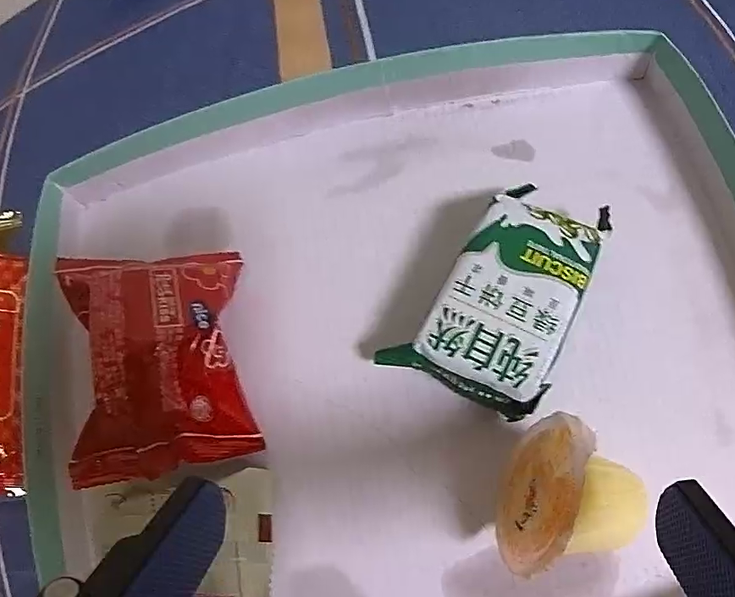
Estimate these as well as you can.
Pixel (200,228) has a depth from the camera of 21.6 cm.
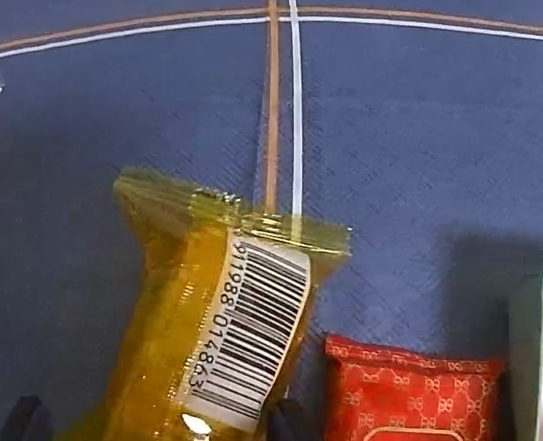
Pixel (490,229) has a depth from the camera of 16.7 cm.
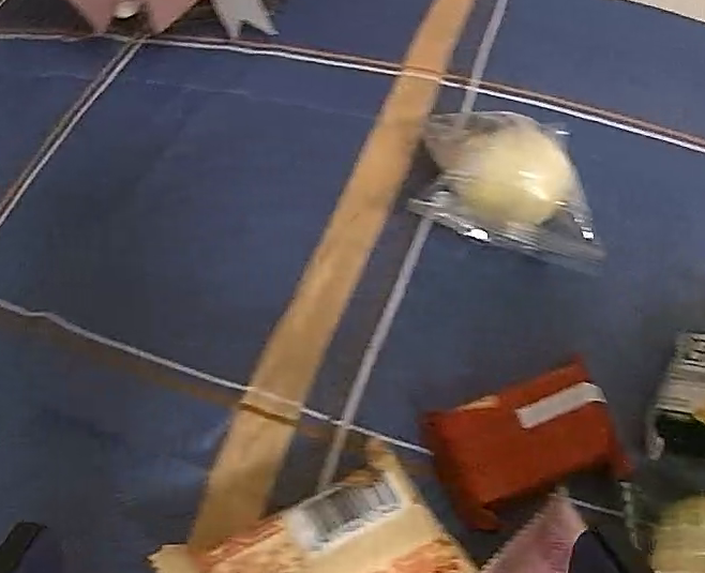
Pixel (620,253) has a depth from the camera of 30.9 cm.
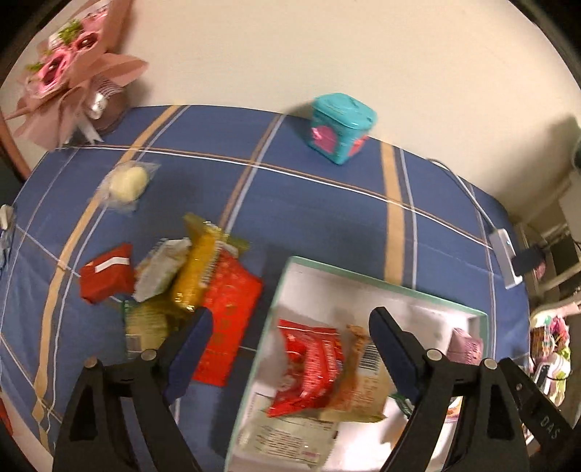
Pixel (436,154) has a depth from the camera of 35.7 cm.
